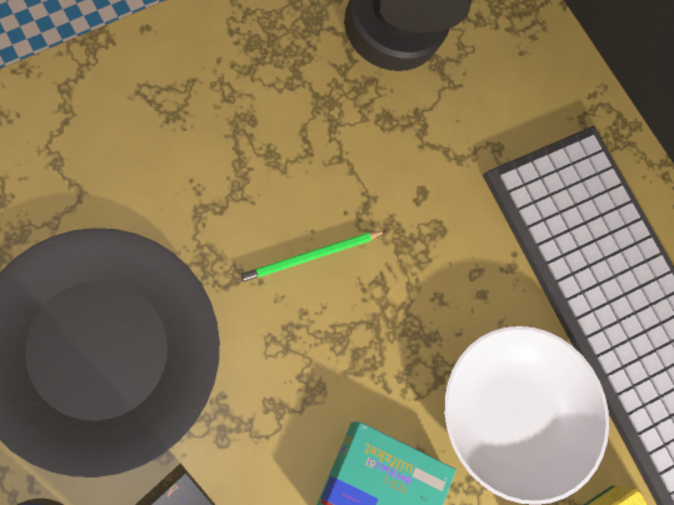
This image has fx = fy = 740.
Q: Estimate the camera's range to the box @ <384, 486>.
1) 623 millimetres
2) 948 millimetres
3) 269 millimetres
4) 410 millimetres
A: 1) 623 millimetres
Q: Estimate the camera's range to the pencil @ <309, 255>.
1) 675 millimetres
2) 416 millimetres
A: 1) 675 millimetres
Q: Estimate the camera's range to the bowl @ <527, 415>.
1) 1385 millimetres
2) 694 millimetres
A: 2) 694 millimetres
